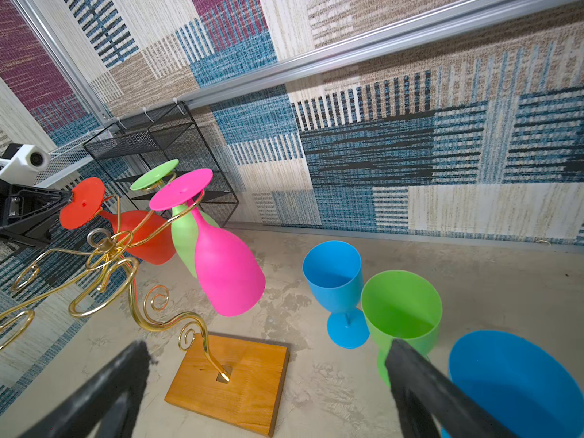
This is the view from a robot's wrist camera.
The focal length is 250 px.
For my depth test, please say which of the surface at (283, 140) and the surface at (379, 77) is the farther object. the surface at (283, 140)
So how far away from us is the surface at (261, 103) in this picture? around 54 cm
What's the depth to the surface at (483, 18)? around 30 cm
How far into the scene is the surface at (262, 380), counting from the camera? around 41 cm
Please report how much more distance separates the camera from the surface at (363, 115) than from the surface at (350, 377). around 8 cm
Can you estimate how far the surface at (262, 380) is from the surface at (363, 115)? around 48 cm
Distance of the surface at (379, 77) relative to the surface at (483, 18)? around 15 cm
